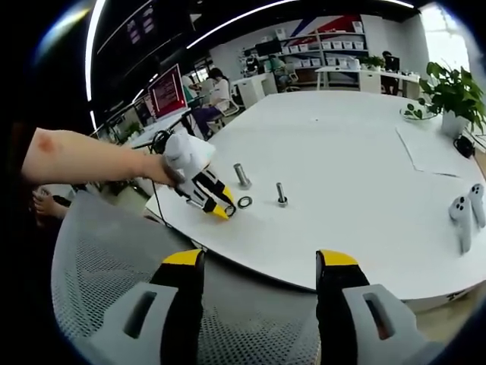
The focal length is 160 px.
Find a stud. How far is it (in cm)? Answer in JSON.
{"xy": [281, 194], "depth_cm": 32.4}
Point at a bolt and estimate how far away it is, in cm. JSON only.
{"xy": [242, 175], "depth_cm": 39.2}
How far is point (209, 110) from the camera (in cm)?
223.1
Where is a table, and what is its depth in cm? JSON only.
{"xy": [364, 190], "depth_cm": 29.0}
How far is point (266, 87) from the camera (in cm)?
383.3
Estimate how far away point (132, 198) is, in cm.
242.3
